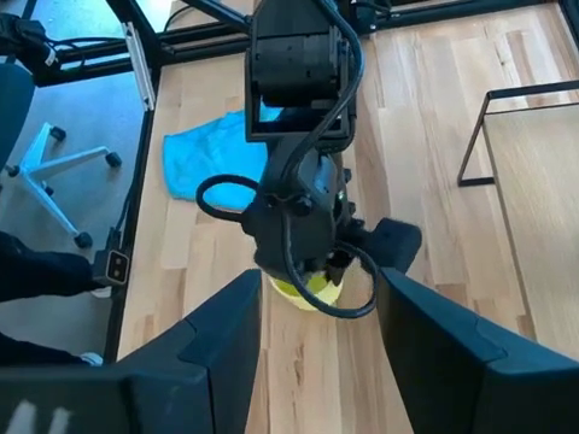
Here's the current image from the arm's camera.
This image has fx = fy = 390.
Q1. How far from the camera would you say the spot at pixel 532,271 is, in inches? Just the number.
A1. 14.3

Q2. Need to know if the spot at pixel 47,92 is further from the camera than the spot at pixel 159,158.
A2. yes

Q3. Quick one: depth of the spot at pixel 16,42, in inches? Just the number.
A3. 28.1

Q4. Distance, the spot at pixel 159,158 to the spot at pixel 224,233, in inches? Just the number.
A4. 8.0

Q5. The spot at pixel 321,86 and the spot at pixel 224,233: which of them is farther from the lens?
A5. spot at pixel 224,233

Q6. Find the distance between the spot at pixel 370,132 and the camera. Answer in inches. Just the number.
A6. 25.2

